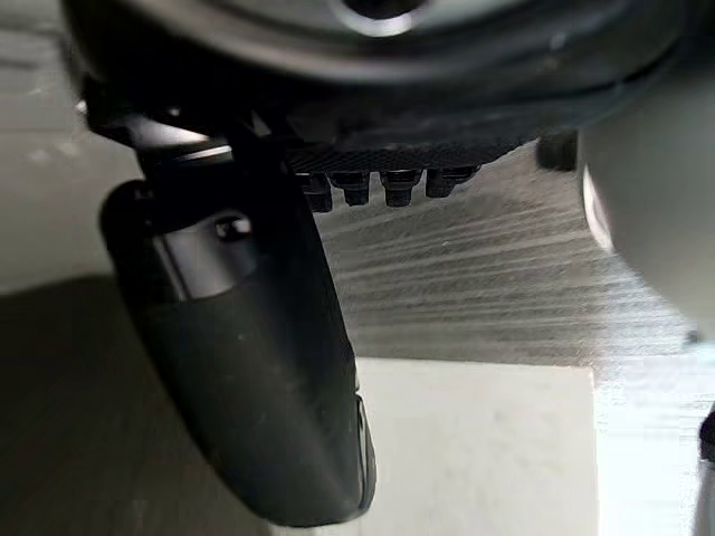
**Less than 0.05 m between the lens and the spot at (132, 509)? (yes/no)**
no

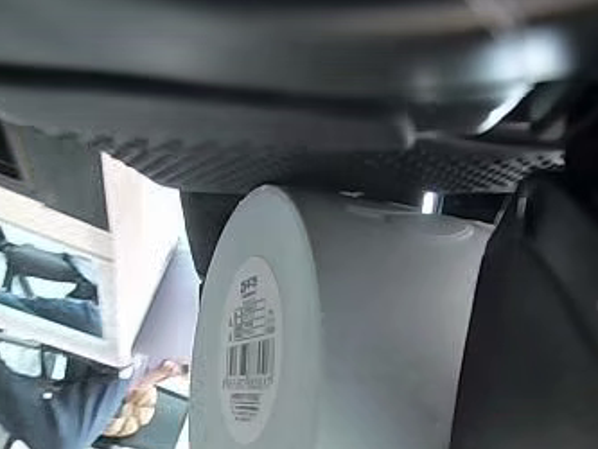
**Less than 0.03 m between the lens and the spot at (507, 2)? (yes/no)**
no

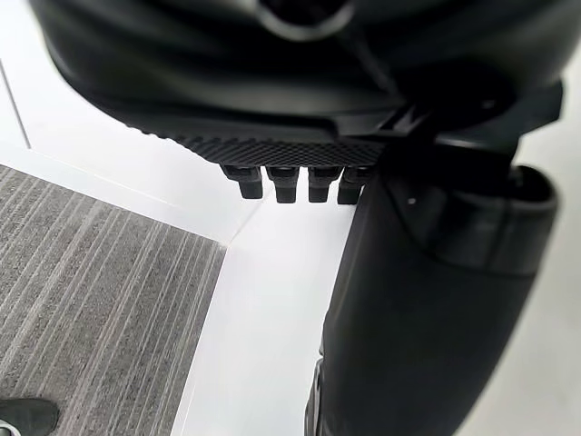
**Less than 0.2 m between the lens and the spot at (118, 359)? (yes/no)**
no

